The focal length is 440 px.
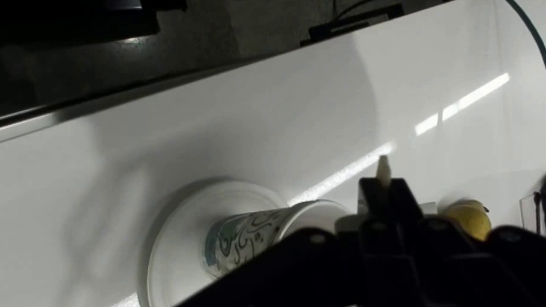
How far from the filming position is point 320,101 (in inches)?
17.89

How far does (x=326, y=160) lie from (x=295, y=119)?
0.184ft

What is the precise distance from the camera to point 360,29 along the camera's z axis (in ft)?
1.643

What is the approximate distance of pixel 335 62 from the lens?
0.470m

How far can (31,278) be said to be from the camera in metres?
0.300

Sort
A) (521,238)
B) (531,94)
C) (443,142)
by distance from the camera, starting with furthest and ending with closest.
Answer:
(531,94) > (443,142) > (521,238)

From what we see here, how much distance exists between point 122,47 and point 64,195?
3.240ft

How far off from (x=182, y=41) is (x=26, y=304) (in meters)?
1.111

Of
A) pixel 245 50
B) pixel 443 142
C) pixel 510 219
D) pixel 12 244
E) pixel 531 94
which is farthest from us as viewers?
pixel 245 50

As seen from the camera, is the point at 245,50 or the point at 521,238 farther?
the point at 245,50

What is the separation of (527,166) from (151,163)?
632mm

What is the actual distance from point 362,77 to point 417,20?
0.139 m

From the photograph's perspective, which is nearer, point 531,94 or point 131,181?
point 131,181

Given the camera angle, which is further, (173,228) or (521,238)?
(173,228)

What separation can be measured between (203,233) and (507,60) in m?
0.584

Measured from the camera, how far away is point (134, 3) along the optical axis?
1111 mm

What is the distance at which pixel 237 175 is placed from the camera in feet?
1.290

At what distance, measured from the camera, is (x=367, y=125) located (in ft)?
1.614

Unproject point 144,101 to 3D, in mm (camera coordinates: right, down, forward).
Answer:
(-99, -41, 351)

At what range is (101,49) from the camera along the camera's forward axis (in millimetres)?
1186

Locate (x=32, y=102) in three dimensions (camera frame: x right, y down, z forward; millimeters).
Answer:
(-568, -120, 1089)

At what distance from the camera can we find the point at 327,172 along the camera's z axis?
17.85 inches

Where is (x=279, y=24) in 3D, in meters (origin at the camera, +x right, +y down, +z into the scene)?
(0.026, -0.446, 1.528)
